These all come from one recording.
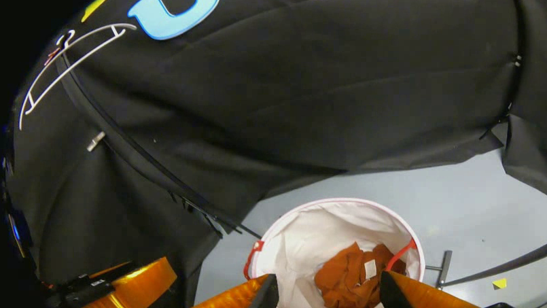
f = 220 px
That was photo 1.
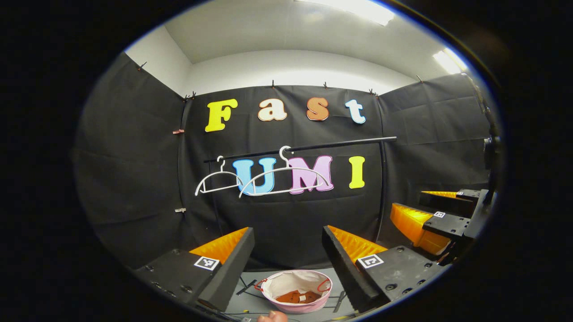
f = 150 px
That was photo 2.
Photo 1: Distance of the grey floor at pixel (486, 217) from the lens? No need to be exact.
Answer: About 546 mm from the camera.
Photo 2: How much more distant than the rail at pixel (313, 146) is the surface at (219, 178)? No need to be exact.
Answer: My estimate is 507 mm.
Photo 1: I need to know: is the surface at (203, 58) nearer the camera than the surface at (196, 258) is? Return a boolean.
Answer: True
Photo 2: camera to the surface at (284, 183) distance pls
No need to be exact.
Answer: The depth is 1060 mm.
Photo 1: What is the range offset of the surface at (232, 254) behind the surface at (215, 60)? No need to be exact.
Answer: 554 mm.
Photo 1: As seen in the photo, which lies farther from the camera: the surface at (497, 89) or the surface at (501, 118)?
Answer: The more distant is the surface at (501, 118).
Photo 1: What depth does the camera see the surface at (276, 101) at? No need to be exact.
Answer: About 711 mm from the camera.
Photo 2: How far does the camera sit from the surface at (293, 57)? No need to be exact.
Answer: It's roughly 1250 mm from the lens.
